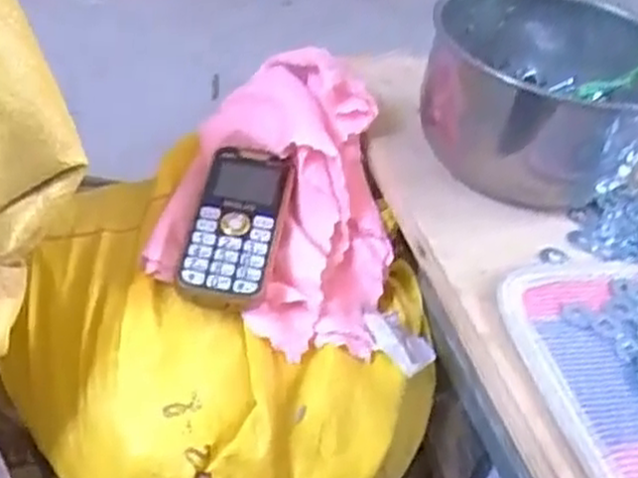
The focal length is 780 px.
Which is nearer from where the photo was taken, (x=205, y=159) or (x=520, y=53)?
(x=205, y=159)

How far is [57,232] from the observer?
20.64 inches

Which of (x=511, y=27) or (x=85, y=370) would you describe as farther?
(x=511, y=27)

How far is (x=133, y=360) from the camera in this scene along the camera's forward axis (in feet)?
1.524

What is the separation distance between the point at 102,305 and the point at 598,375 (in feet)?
0.979

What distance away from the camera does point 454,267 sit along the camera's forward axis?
0.476 m

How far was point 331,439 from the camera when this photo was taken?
471 millimetres

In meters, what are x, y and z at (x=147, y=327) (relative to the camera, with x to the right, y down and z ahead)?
(-0.107, 0.055, 0.479)

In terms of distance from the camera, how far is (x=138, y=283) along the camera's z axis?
0.499 metres

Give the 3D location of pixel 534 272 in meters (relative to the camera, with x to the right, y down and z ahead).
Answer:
(0.130, 0.021, 0.487)

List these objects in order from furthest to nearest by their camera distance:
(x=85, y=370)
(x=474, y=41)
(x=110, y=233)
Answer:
(x=474, y=41), (x=110, y=233), (x=85, y=370)

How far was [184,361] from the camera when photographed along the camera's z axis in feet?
1.550

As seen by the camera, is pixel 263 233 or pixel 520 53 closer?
pixel 263 233

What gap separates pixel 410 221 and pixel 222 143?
0.149 meters

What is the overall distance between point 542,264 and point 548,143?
3.51 inches

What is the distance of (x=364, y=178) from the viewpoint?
582 millimetres

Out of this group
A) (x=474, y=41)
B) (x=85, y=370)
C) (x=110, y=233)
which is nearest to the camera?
(x=85, y=370)

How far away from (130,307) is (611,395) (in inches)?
11.08

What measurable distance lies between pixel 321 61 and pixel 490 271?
0.735 ft

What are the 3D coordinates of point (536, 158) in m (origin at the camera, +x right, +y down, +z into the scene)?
(0.144, -0.054, 0.541)

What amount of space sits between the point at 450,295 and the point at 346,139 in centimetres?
15.7

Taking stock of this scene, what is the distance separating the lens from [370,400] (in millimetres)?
492

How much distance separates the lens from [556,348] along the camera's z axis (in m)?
0.429
